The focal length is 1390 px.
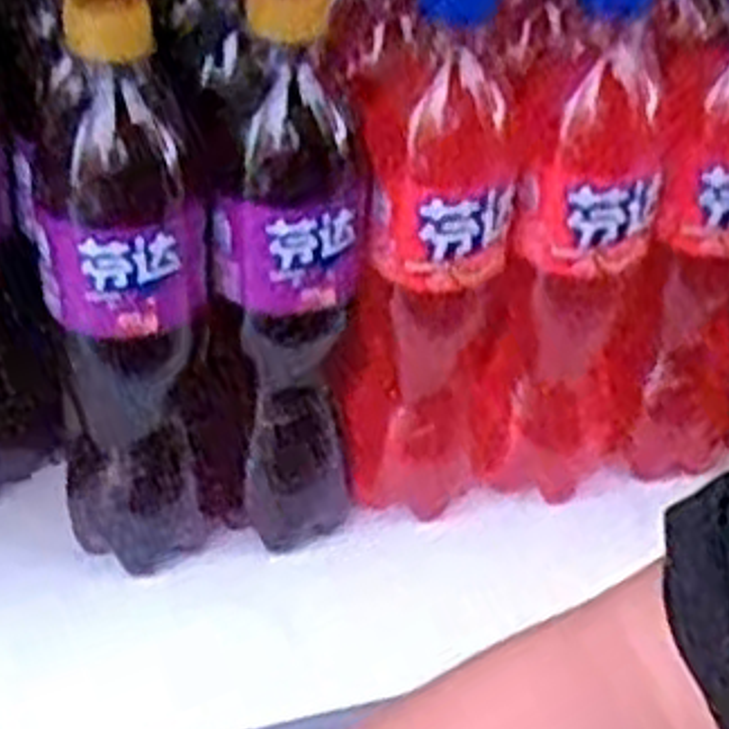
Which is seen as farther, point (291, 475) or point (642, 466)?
point (642, 466)

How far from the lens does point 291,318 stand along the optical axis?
53.3 centimetres

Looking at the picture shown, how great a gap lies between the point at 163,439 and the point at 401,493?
0.393ft

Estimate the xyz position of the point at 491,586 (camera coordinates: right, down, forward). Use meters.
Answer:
(0.062, 0.107, 0.671)

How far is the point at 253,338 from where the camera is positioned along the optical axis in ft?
1.75

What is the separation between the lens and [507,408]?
0.61 metres

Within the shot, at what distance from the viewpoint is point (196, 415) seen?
21.85 inches

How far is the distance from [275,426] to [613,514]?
0.635 feet

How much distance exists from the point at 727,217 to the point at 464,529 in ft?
0.60

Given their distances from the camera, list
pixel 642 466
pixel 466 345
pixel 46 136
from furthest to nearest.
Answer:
pixel 642 466, pixel 466 345, pixel 46 136

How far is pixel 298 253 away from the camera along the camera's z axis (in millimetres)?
514

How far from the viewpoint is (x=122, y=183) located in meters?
0.52

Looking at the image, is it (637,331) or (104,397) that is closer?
(104,397)

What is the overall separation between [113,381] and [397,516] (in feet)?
0.54

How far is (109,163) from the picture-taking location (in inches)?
19.96

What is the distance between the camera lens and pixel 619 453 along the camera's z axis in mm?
655

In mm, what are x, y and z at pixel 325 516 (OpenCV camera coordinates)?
(-17, 67, 611)

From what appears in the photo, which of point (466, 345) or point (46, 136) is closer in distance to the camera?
point (46, 136)

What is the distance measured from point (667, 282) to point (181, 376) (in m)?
0.22

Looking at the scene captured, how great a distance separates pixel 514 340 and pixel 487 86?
0.372 feet

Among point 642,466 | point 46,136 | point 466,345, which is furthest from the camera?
point 642,466

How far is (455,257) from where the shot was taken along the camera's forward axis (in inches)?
21.29

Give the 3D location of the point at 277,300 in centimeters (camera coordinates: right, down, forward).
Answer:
(-3.3, -2.4, 52.7)
